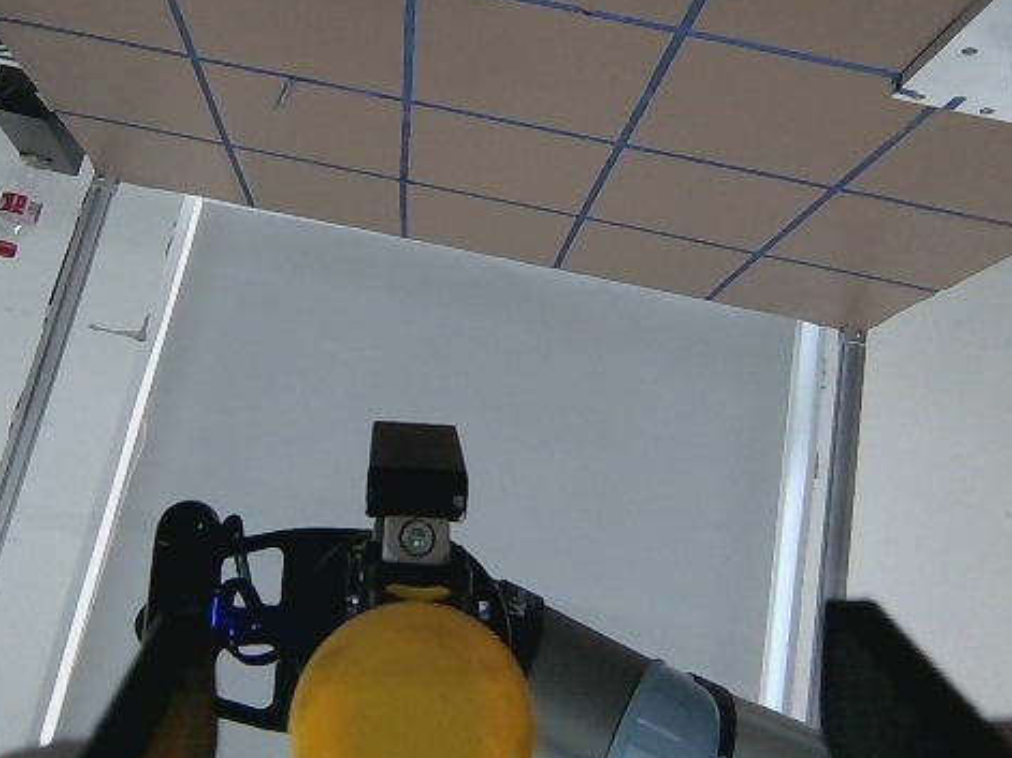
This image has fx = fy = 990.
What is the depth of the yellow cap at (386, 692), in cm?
28.6
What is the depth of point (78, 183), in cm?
163.4
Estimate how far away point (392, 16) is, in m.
0.925
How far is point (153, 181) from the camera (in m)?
1.522
